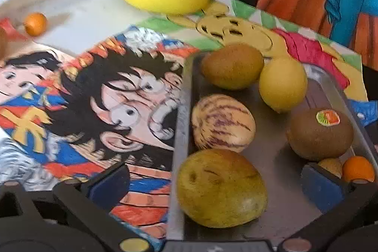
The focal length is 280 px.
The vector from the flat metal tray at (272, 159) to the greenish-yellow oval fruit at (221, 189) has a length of 11 centimeters.
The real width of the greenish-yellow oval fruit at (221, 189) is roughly 6 centimeters.
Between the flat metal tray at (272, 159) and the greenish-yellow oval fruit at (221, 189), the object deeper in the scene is the flat metal tray.
